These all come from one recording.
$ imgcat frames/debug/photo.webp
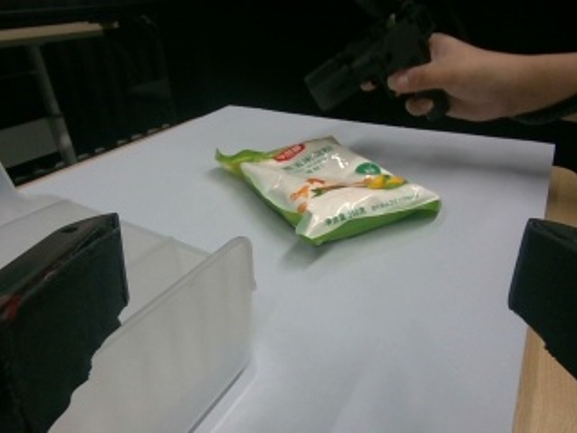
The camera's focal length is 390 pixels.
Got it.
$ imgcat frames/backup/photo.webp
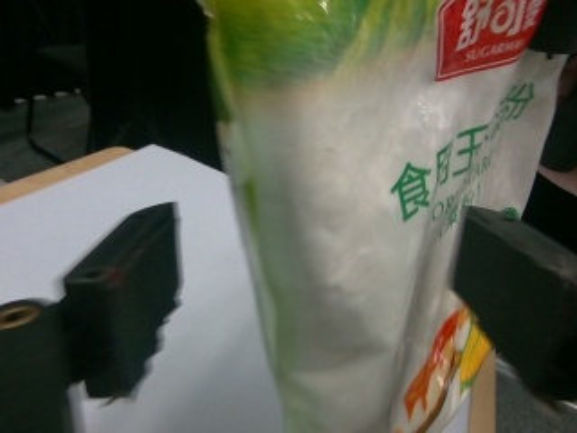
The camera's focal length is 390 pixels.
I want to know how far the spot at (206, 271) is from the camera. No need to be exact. About 0.40 m.
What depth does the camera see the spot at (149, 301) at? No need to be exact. About 0.08 m.
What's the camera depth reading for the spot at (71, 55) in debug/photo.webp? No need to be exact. About 2.11 m.
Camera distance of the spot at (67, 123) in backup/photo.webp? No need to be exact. About 2.08 m.
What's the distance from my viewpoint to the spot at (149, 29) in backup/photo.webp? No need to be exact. About 1.06 m.
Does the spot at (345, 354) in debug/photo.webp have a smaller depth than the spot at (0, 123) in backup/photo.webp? Yes.
